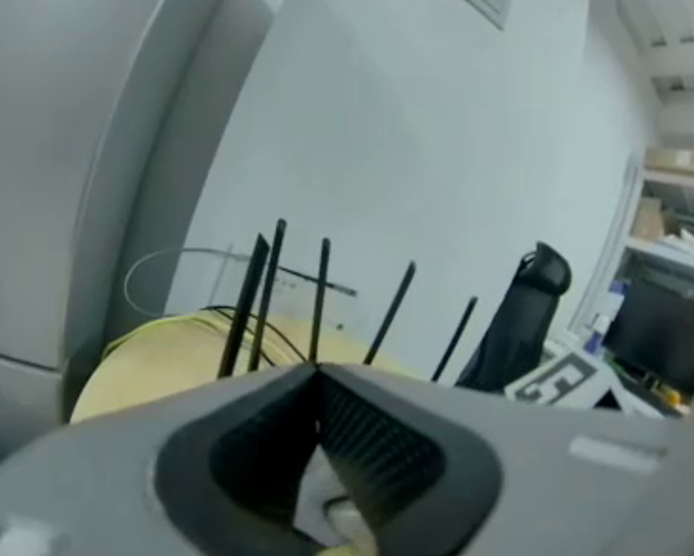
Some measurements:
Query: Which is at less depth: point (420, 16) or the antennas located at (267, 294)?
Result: antennas located at (267, 294)
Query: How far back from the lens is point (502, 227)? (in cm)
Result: 75.4
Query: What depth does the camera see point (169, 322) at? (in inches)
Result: 14.7
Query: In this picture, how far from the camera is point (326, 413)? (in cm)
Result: 10.8
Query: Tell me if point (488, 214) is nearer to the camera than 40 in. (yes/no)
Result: yes
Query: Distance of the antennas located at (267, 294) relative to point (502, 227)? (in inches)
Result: 28.0
